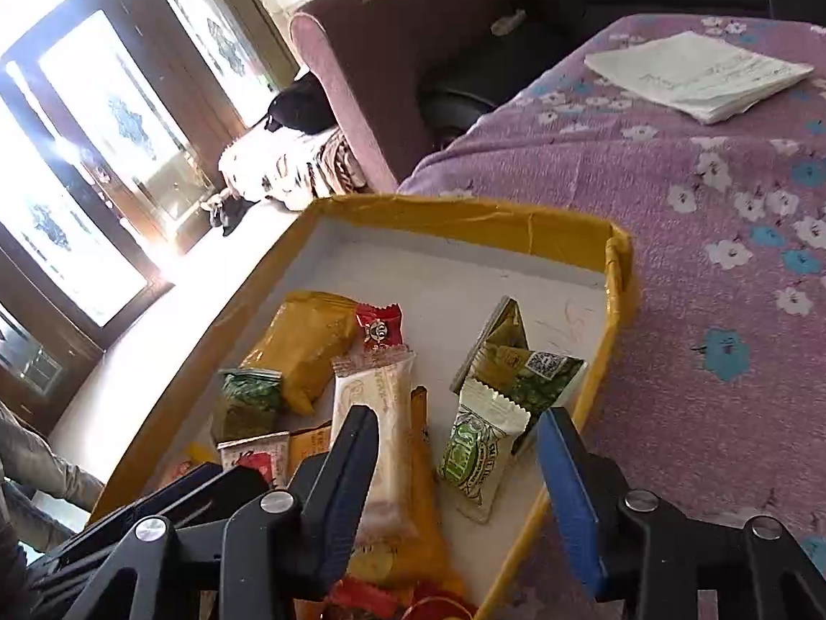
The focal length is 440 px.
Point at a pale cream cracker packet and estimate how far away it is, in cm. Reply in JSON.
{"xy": [488, 423], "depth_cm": 16.7}
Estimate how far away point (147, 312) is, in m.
2.343
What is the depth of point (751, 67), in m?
0.315
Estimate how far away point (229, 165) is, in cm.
222.0
